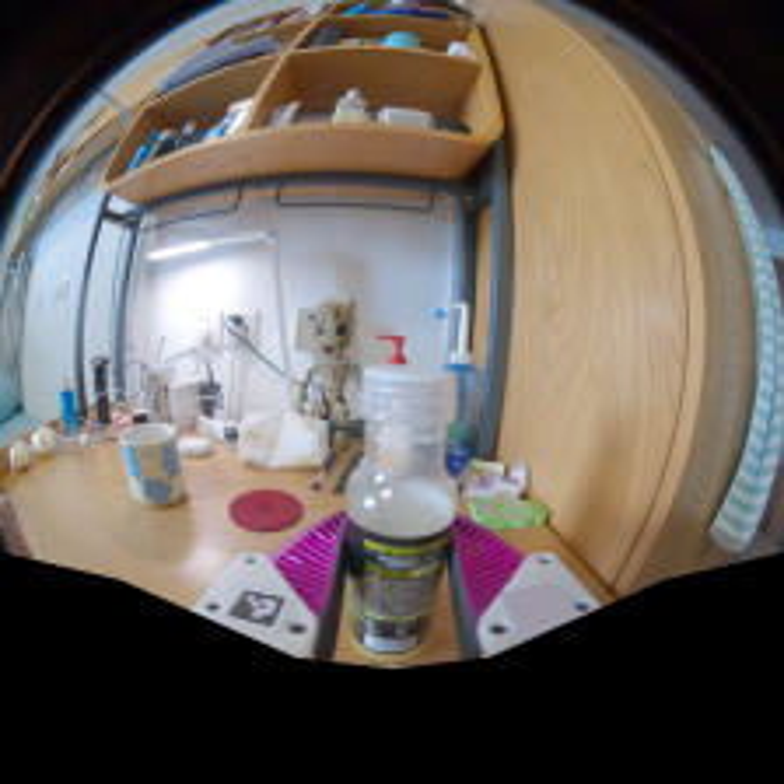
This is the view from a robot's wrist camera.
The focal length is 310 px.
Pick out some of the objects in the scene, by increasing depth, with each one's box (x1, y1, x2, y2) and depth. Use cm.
blue and white cup: [119, 424, 186, 508]; 24.3 cm
red round coaster: [231, 490, 304, 532]; 30.9 cm
white computer mouse: [178, 438, 214, 458]; 41.3 cm
white tissue pack: [238, 410, 329, 469]; 43.0 cm
groot figurine: [298, 298, 360, 448]; 46.9 cm
blue bottle: [434, 301, 480, 476]; 51.4 cm

